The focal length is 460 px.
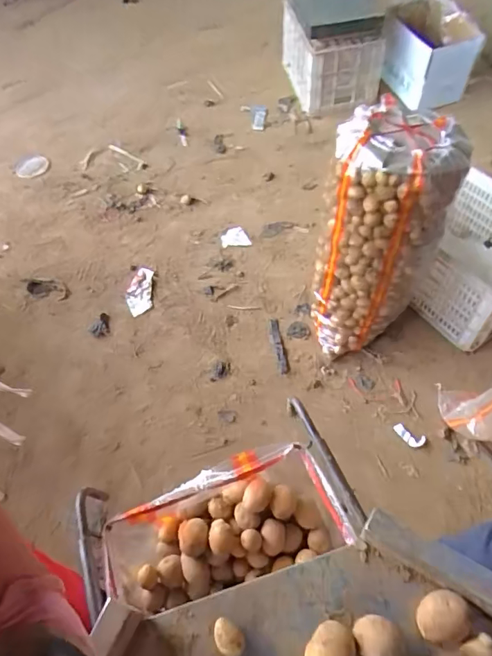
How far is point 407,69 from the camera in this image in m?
2.061

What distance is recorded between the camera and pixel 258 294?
1632 millimetres

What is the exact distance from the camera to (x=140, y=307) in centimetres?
167.2

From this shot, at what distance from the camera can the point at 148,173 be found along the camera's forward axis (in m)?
2.097

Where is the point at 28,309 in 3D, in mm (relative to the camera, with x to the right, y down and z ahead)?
(-825, -70, 1737)

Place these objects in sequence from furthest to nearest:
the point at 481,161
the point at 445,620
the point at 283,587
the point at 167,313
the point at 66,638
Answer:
the point at 481,161 → the point at 167,313 → the point at 283,587 → the point at 445,620 → the point at 66,638

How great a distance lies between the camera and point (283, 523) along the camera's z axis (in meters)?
0.719

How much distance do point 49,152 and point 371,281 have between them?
1.850 metres

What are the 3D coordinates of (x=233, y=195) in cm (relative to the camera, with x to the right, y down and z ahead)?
(-5.8, -60.0, 206.7)

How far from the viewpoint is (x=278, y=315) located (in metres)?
1.562

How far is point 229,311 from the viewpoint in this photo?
5.327 feet

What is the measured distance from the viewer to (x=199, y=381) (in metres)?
1.469

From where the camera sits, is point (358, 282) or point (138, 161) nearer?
point (358, 282)

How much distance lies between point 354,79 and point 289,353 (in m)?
1.430

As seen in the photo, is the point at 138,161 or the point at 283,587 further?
the point at 138,161

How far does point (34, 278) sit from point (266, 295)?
92.7cm

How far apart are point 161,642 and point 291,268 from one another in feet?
4.570

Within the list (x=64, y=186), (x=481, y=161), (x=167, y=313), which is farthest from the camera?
(x=64, y=186)

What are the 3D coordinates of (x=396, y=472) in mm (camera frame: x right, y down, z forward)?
(411, 394, 1247)

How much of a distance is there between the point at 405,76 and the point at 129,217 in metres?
1.423

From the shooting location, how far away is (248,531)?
69.3 centimetres

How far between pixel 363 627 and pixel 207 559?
12.97 inches

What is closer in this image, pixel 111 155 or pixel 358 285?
pixel 358 285
